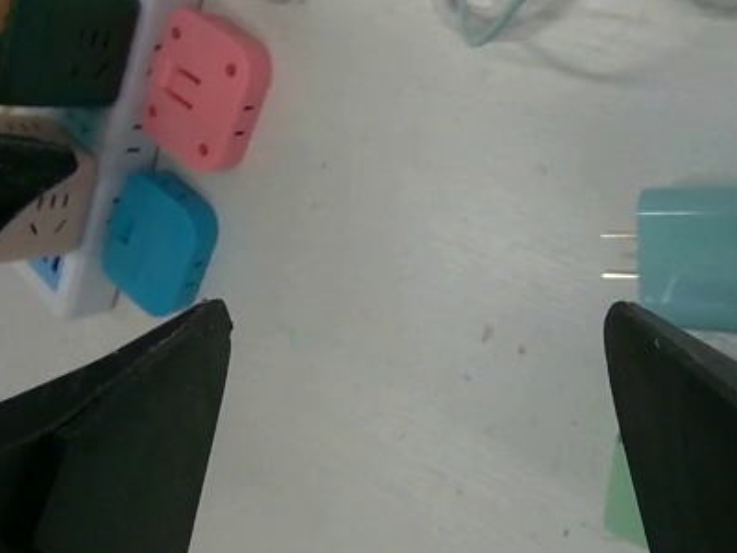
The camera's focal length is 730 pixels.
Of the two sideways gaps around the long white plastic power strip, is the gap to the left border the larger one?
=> No
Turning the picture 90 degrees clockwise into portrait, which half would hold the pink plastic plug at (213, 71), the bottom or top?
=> Top
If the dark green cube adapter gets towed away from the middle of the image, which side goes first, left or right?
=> Left
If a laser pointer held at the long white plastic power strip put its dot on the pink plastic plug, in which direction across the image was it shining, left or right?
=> Right
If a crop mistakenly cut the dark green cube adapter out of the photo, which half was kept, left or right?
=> Right
